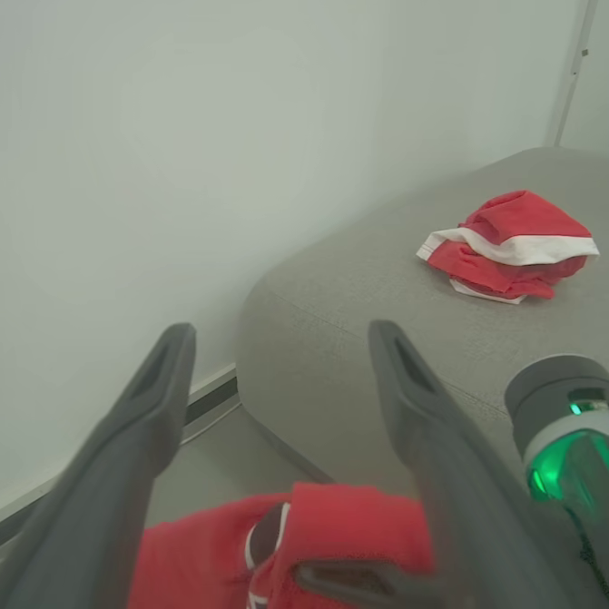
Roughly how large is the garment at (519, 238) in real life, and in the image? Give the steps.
True size ~ 13.4 cm
Opposite edges: (462, 292), (554, 206)
Apparent size = sqrt((554 - 462)**2 + (292 - 206)**2) = 126 px
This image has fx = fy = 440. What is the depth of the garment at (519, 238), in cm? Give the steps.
Depth = focal length * true size / apparent size = 440 * 13.4 / 126 = 46.8 cm
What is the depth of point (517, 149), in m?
1.522
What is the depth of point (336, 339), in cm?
52.1
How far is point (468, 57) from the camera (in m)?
1.030
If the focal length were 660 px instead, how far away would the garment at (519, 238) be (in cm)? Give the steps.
Depth = focal length * true size / apparent size = 660 * 13.4 / 126 = 70.2 cm
